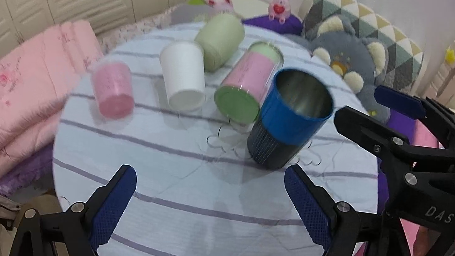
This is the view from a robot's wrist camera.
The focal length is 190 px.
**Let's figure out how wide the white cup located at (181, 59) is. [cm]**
Roughly 5.7 centimeters.

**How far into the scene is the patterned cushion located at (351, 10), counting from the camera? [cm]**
66.2 centimeters, roughly.

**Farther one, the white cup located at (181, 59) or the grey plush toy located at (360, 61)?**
The grey plush toy sits farther back.

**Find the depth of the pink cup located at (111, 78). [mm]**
Somewhere near 247 millimeters.

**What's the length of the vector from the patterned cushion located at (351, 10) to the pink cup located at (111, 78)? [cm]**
Roughly 104.8 centimeters in a straight line.

